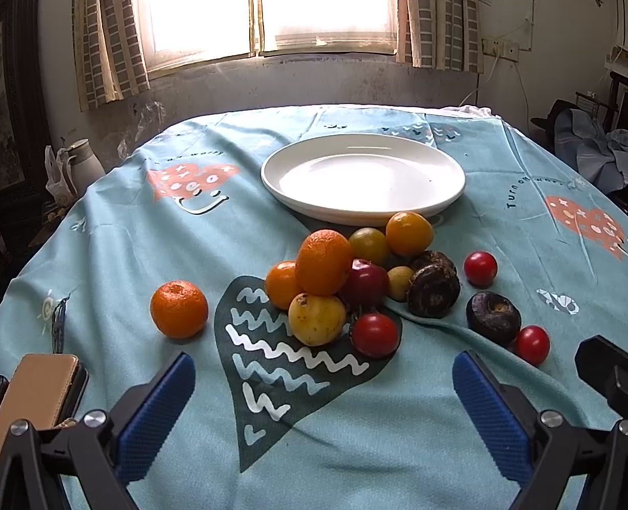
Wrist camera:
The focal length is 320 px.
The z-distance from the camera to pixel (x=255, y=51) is 1000 mm.
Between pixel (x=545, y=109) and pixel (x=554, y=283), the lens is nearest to pixel (x=554, y=283).
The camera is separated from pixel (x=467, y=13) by 781 mm.
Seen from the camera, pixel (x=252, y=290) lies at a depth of 261 mm.
